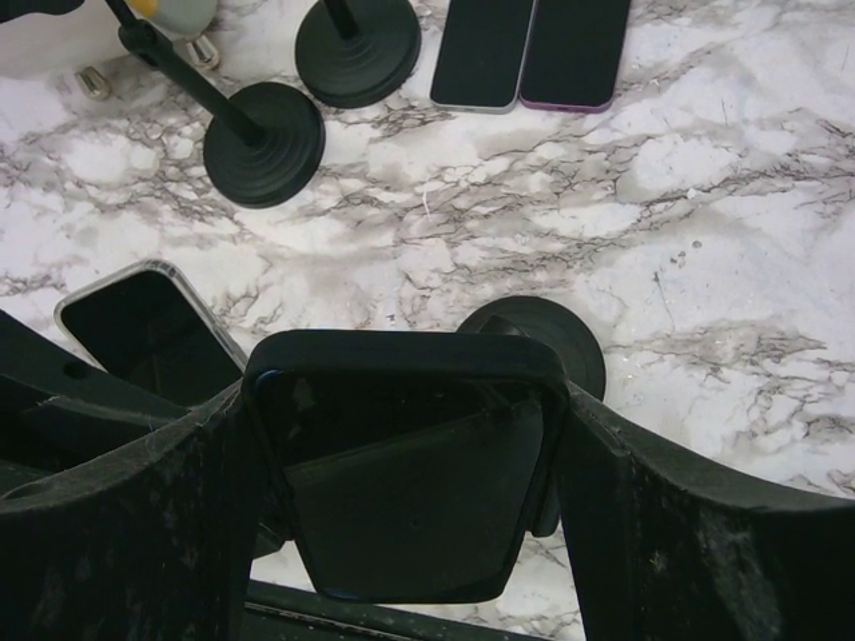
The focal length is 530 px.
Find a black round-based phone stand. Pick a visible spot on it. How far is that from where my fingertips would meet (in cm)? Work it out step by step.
Where the fingertips would meet: at (410, 393), depth ~ 14.9 cm
Black round-based phone stand: at (539, 319), depth ~ 36.4 cm
Ahead = object depth - fingertip depth = 36.4 - 14.9 = 21.5 cm
Right of the fingertips ~ 8.0 cm
Down from the fingertips ~ -2.3 cm
Distance = sqrt(ahead**2 + right**2 + down**2) = sqrt(21.5**2 + 8.0**2 + (-2.3)**2) = 23.1 cm
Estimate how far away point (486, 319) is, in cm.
37.6
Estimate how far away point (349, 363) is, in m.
0.109
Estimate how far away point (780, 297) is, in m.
0.342
